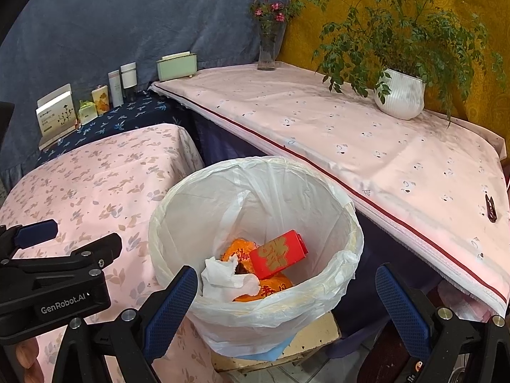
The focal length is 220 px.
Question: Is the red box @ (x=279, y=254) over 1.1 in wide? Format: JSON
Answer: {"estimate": true}

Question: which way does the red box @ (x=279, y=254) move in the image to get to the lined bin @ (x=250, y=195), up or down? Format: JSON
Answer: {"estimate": "up"}

